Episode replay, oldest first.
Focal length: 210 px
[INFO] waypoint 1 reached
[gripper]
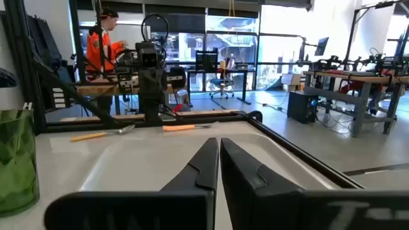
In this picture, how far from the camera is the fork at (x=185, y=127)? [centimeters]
75 cm or so.
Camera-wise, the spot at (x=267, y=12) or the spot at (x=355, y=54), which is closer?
Should be the spot at (x=355, y=54).
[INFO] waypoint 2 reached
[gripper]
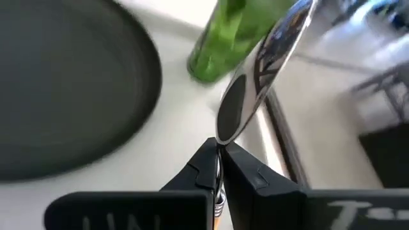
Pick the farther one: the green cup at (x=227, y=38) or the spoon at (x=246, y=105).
The green cup is the farther one.
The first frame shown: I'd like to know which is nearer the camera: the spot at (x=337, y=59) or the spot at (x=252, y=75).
The spot at (x=337, y=59) sits closer.
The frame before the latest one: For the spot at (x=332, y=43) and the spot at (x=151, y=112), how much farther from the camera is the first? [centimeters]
Something like 369 cm.
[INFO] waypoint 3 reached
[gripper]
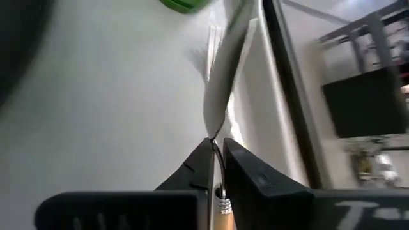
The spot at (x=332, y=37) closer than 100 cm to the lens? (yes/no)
no
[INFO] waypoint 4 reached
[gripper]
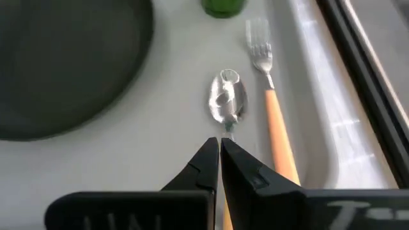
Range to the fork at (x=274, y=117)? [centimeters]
Around 22 cm.
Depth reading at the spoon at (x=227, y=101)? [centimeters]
About 24 cm from the camera.
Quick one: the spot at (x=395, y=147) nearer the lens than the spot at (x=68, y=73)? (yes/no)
yes
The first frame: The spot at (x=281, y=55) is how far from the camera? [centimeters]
The depth is 537 cm.
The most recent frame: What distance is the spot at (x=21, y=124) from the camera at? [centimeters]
Roughly 24 cm.
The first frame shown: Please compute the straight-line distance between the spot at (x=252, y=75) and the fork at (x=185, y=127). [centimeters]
They're about 494 cm apart.
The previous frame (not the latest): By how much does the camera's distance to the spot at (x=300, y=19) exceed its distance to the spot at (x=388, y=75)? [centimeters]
Roughly 48 cm farther from the camera.
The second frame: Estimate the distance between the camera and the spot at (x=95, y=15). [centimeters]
27 cm from the camera.
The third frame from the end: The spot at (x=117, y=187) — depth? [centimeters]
About 22 cm from the camera.
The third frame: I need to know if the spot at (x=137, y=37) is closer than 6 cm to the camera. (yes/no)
no
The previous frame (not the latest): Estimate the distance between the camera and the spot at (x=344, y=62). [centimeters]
It's 262 cm away.
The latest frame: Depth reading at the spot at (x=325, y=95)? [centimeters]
The spot at (x=325, y=95) sits about 22 cm away.
